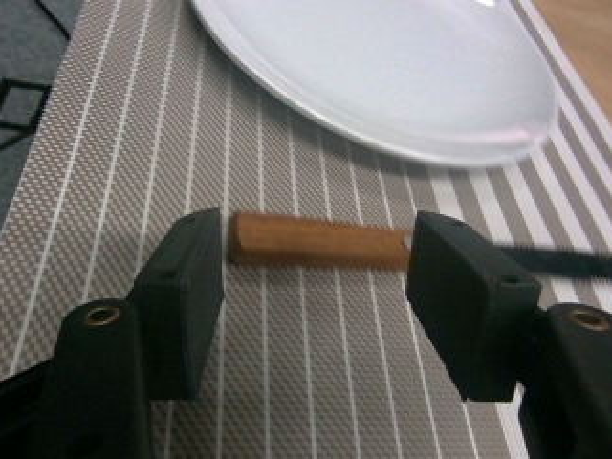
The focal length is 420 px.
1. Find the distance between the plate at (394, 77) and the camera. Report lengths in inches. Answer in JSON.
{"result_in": 8.4}
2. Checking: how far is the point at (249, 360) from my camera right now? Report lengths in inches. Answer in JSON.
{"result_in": 4.6}
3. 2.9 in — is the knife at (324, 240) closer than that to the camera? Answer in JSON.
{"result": false}
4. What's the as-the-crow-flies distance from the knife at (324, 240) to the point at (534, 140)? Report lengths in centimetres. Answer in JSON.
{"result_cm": 12.5}
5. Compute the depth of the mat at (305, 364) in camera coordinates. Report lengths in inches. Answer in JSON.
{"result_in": 4.8}
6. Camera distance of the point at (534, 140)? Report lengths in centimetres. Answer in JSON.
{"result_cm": 19.7}
